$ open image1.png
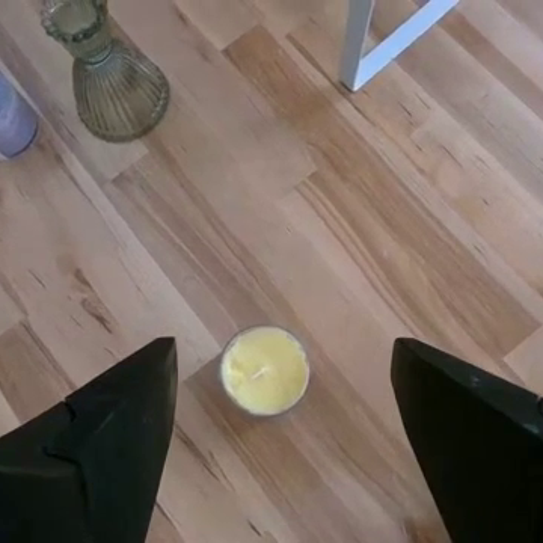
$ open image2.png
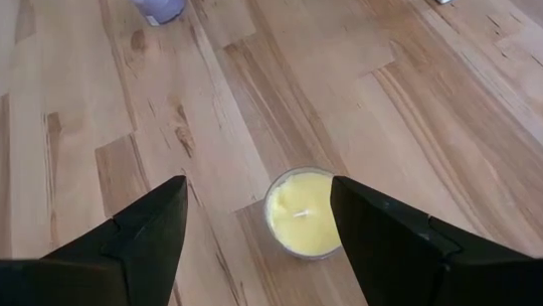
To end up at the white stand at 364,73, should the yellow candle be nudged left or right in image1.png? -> right
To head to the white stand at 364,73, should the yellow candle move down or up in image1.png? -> up
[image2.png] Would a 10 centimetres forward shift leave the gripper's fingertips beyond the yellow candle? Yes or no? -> yes
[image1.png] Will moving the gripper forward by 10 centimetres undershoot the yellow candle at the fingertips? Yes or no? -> yes
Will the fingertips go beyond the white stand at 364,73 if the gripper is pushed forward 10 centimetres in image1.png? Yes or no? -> no
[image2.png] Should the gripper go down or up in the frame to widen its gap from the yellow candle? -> up
